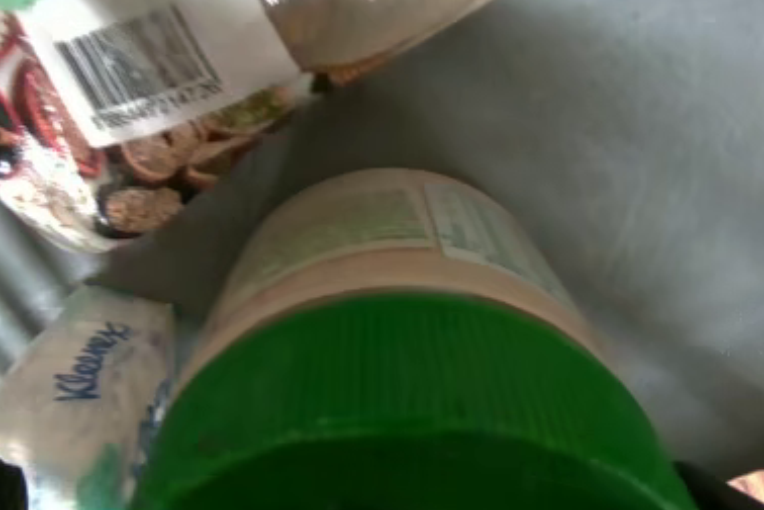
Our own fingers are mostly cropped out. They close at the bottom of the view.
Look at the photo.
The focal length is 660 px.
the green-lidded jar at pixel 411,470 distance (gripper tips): 4.4 cm.
